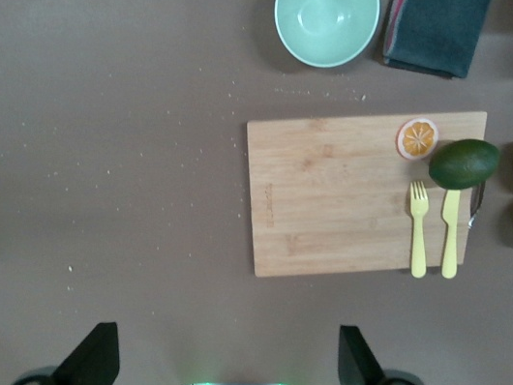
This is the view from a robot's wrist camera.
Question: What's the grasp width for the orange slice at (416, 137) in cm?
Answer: 5.6 cm

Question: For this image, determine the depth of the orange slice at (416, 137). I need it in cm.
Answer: 50.6 cm

